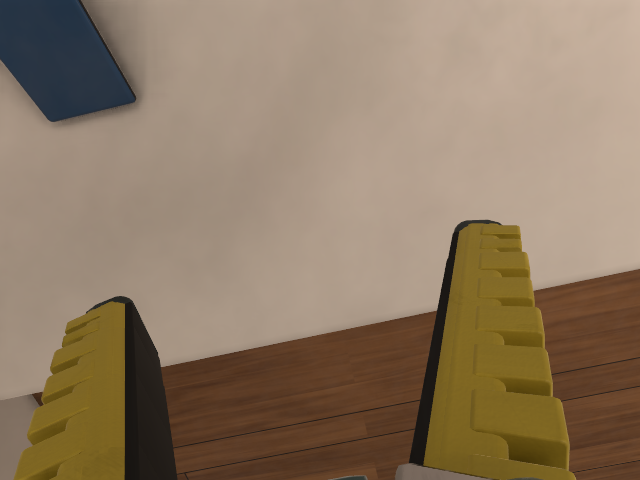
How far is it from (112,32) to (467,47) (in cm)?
24.4

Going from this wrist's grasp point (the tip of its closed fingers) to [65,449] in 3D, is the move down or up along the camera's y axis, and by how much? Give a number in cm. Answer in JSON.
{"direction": "down", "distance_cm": 2.1}

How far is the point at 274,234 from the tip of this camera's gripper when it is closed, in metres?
0.197

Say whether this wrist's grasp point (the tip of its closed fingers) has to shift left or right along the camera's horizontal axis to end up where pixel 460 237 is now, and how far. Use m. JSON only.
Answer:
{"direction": "right", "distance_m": 0.050}

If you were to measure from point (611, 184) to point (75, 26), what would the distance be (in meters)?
0.401

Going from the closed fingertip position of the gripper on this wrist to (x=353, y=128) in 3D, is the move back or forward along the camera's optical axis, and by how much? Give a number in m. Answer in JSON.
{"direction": "forward", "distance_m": 0.162}

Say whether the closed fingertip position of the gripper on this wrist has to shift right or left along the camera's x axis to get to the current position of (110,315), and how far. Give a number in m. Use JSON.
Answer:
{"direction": "left", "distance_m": 0.057}

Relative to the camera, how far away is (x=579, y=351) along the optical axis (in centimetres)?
133.1

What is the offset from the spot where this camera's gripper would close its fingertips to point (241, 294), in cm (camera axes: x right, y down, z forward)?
(-6.1, 2.9, 21.4)

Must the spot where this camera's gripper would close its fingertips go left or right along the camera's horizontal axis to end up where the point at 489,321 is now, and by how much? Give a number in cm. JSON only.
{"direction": "right", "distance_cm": 4.2}

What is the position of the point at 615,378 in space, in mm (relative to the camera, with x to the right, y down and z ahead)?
(1017, 477, 1382)

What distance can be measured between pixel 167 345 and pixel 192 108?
0.704 ft

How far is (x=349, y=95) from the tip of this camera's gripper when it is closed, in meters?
0.199

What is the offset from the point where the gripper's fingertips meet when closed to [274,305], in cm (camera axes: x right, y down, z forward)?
(-3.3, 4.0, 22.0)

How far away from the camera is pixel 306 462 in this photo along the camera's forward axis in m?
1.489

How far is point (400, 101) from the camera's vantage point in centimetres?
29.5

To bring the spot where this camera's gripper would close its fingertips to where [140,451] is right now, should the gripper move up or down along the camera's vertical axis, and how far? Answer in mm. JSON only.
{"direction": "down", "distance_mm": 21}

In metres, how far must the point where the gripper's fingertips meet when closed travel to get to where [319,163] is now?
0.188

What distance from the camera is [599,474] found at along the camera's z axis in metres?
1.573

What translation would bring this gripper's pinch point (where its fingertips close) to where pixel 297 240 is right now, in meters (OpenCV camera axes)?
(-0.011, -0.019, 0.196)
